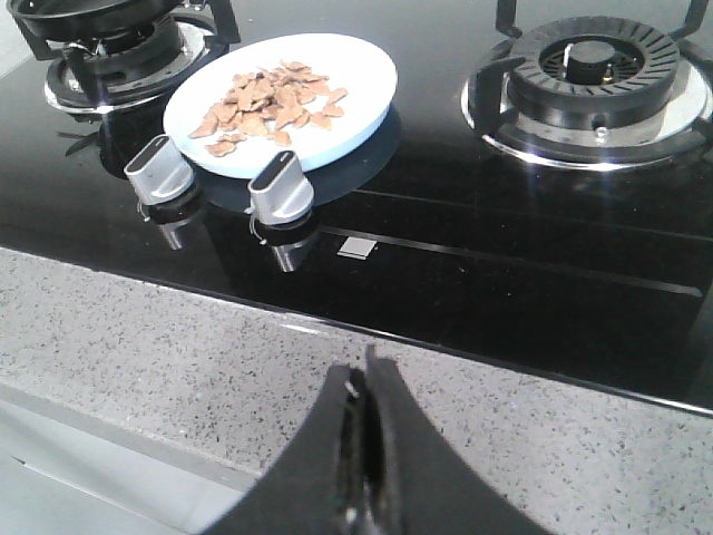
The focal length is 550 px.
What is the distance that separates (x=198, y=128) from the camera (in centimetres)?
44.3

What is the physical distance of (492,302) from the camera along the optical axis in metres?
0.297

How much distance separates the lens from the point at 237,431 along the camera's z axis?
0.271m

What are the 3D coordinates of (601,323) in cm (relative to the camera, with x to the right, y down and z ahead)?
(12.5, 3.5, 27.8)

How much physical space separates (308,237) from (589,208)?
174 millimetres

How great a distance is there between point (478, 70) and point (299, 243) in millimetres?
154

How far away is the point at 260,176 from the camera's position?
1.119 ft

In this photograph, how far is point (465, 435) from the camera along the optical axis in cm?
25.4

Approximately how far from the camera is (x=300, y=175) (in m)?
0.356

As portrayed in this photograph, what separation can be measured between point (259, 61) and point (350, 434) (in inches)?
18.36

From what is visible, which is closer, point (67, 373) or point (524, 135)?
point (67, 373)

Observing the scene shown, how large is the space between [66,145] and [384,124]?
0.276 meters

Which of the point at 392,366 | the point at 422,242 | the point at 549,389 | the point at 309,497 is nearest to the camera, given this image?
the point at 309,497

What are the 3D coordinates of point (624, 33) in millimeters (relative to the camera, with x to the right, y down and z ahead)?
(197, -160, 403)

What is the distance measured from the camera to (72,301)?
0.349 metres

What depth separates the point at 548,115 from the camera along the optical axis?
0.376 meters

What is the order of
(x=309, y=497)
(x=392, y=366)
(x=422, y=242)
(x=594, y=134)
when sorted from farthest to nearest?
(x=594, y=134) > (x=422, y=242) > (x=392, y=366) > (x=309, y=497)

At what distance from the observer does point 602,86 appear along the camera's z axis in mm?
365

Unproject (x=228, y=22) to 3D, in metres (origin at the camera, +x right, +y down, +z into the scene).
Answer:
(-0.119, -0.222, 0.530)

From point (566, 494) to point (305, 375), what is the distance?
13.3 cm

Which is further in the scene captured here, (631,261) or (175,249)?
(175,249)

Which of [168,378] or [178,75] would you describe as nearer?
[168,378]

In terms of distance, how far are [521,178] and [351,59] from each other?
0.199 meters
